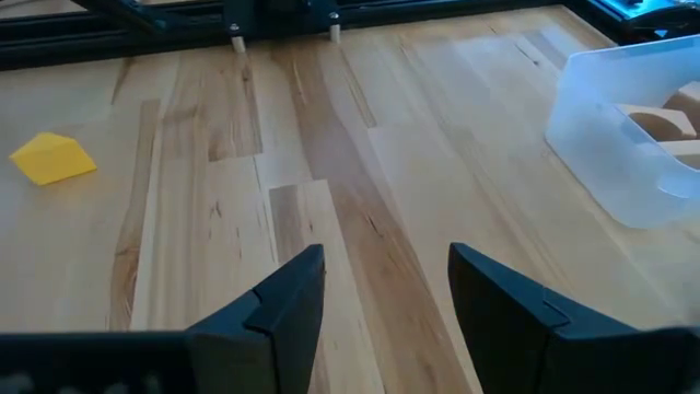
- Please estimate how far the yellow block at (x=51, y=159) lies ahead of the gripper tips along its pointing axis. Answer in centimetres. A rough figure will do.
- 15 cm
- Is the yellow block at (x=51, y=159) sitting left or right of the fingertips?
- Left
